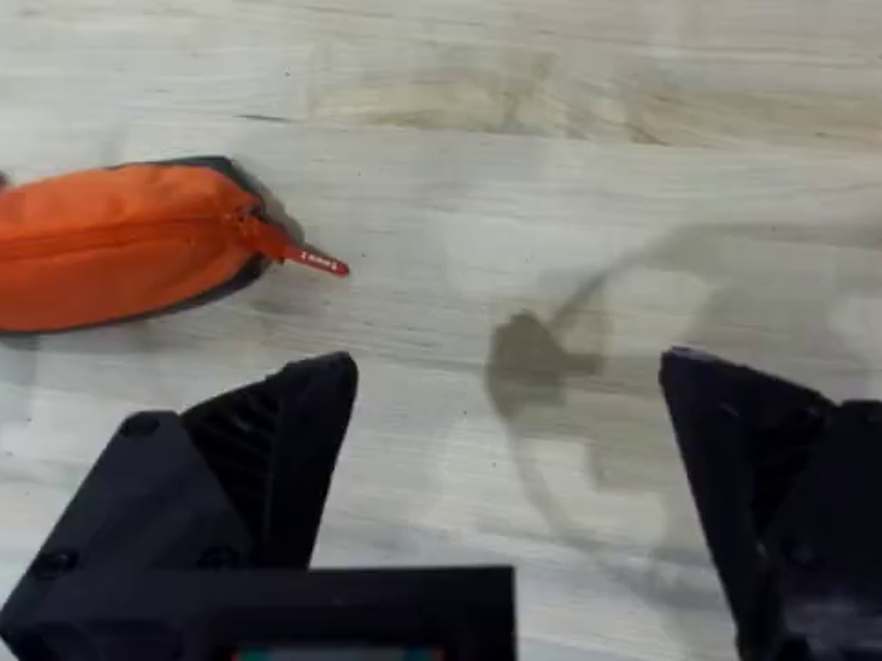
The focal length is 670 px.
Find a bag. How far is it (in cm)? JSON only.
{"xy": [118, 245], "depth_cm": 32.4}
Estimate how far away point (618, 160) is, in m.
0.36
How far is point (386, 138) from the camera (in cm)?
38.6
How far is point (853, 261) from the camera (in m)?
0.34
